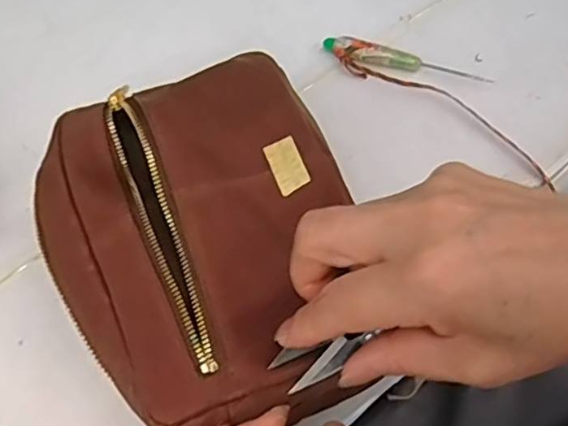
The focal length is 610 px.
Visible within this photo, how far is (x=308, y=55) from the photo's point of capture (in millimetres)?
418

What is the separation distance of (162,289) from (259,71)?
12.6 centimetres

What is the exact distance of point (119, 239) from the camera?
289mm

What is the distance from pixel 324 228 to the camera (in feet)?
0.723

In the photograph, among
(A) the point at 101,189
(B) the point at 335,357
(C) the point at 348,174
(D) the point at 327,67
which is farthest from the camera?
(D) the point at 327,67

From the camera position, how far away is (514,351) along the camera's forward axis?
20.4 cm

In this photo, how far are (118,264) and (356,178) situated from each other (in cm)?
15.0

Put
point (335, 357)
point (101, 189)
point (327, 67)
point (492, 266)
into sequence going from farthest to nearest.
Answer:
point (327, 67) → point (101, 189) → point (335, 357) → point (492, 266)

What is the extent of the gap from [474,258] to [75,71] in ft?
1.144

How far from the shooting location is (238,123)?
1.006ft

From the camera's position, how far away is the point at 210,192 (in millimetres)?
287

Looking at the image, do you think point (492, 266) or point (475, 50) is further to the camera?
point (475, 50)

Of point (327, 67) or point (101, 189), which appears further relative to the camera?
point (327, 67)

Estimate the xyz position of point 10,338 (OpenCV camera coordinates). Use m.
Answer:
(-0.139, 0.063, 0.352)

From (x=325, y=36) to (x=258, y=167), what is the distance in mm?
166

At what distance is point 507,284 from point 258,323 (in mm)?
116

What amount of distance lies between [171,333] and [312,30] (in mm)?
249

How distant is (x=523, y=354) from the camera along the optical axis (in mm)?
204

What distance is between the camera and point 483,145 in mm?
355

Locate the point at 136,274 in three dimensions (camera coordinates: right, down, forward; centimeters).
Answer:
(-6.2, 2.5, 28.2)

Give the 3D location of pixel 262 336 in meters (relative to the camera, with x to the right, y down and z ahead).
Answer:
(-0.008, 0.052, 0.270)

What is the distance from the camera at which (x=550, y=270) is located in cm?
19.7

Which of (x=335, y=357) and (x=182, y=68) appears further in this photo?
(x=182, y=68)
